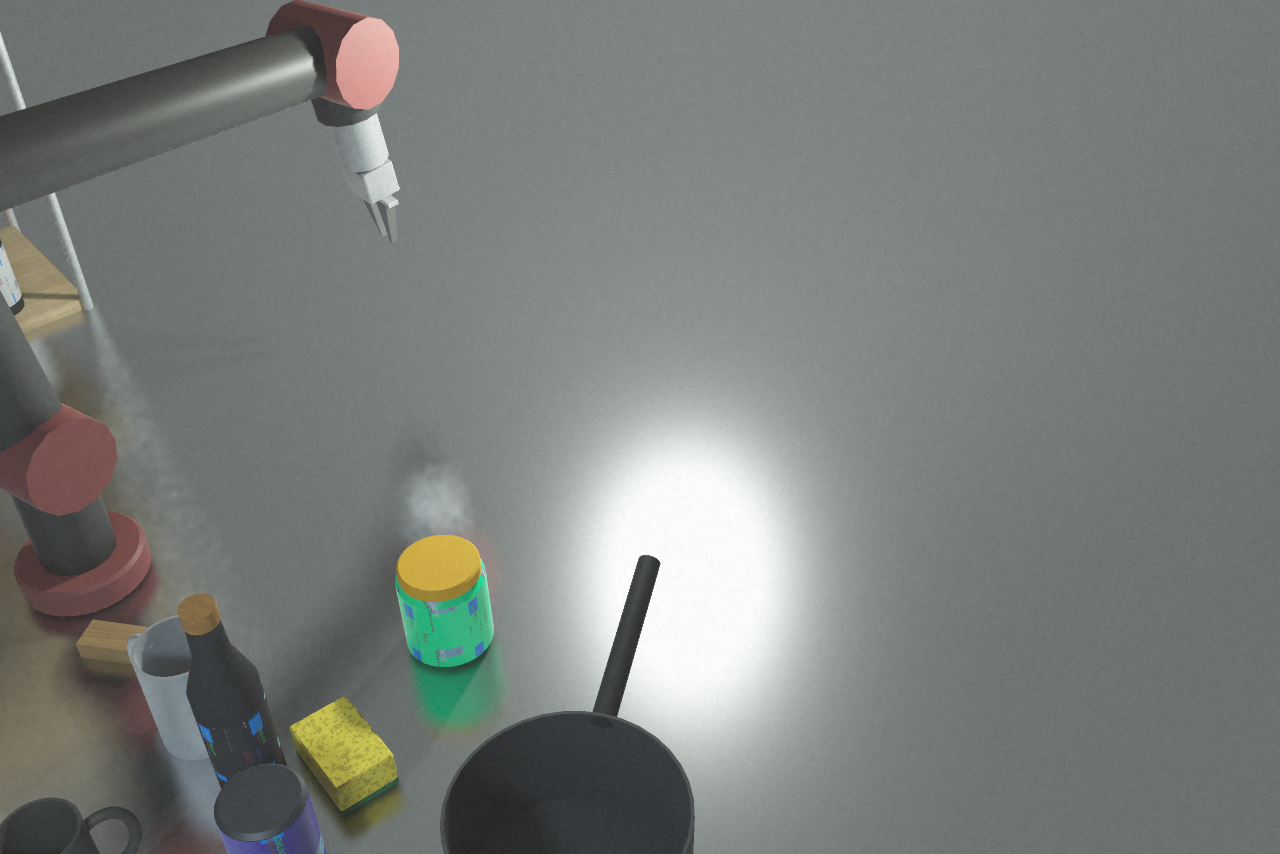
Input: So how much further back is the spot at 110,645 than the bottle at 226,695, then in m? Digits only.
Output: 0.22
Input: So how much further back is the spot at 55,276 than the spot at 629,607, then in m? Digits only.
Output: 0.70
Input: So how much further back is the spot at 121,477 than the sponge at 344,755, then in m? Digits only.
Output: 0.37
Input: So how much further back is the spot at 706,335 than the spot at 650,570, then in m? Digits only.
Output: 0.54
Input: i need the depth for the jar at 444,600
(Unit: m) Digits only.
Output: 1.25
Input: Between the spot at 39,144 and the jar at 444,600, what's the distance in m? Digits only.
Output: 0.55
Input: What is the depth value of the spot at 39,144 in m? Digits only.
Output: 1.18
